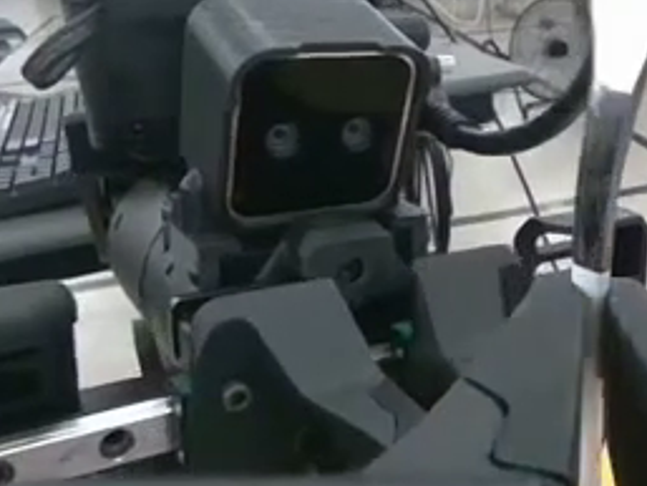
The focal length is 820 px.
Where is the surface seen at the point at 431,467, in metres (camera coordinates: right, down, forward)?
(0.008, 0.016, 0.062)

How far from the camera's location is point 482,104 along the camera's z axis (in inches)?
43.27

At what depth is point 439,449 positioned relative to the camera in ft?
0.21

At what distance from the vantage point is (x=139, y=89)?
0.843 ft

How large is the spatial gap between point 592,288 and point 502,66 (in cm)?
113.5

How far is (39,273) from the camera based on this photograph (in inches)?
38.81

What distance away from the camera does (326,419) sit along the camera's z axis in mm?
179

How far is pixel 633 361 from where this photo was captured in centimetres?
8.0

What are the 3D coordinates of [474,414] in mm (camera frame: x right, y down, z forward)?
(13, 14, 69)

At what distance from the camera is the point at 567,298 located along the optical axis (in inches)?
3.69

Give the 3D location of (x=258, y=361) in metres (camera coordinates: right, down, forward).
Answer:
(-0.013, 0.025, 0.187)

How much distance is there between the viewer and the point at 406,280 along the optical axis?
8.86 inches

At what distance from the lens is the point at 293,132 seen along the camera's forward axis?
7.88 inches

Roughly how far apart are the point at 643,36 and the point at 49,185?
1.06 metres

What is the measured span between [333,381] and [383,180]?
0.06 m

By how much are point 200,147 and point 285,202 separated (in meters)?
0.03
